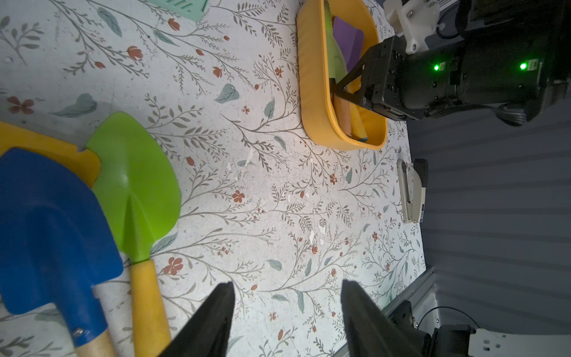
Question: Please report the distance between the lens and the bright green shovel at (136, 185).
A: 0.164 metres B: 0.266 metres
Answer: A: 0.164 metres

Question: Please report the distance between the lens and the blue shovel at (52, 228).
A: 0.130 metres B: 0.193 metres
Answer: A: 0.130 metres

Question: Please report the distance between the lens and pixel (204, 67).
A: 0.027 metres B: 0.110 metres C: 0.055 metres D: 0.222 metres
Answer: D: 0.222 metres

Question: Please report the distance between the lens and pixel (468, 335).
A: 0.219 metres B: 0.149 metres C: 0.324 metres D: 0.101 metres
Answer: C: 0.324 metres

